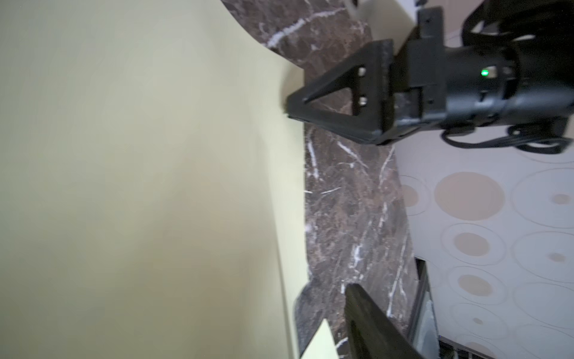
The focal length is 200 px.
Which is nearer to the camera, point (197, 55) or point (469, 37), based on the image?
point (197, 55)

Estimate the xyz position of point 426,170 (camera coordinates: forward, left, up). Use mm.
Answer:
(428, -304, 18)

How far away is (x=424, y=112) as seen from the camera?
0.395 ft

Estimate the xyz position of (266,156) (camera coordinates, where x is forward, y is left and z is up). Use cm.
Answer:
(17.0, 1.5, 1.8)

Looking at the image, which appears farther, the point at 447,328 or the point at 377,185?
the point at 447,328

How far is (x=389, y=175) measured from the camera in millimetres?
360

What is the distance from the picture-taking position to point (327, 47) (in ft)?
0.78

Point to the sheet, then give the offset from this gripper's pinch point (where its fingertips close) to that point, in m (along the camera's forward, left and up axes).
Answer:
(140, 187), offset (0.014, 0.079, 0.047)

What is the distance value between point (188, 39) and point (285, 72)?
0.285 ft

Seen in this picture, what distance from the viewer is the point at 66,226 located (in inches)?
3.54

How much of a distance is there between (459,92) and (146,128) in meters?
0.20

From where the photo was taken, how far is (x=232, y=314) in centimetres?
14.4

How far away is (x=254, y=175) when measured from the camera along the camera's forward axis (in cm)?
16.1

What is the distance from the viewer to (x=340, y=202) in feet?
0.81

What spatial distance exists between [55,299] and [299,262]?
0.16m

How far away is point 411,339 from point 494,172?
13.65 inches

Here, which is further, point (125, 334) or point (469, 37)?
point (469, 37)

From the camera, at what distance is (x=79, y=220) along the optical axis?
0.09 meters
